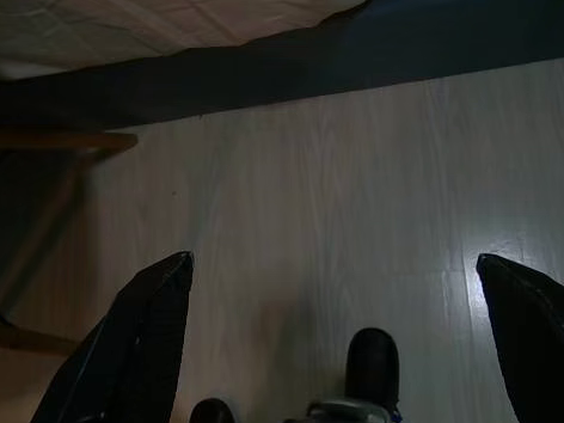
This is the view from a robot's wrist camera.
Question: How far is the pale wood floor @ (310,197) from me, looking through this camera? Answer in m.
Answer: 0.697m

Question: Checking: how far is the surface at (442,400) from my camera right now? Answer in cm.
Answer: 61.1cm

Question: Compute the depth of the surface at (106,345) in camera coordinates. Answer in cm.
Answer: 7.4cm

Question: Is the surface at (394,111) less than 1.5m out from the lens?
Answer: yes

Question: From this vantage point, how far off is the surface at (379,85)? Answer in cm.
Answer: 68.9cm

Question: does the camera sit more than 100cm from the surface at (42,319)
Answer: no

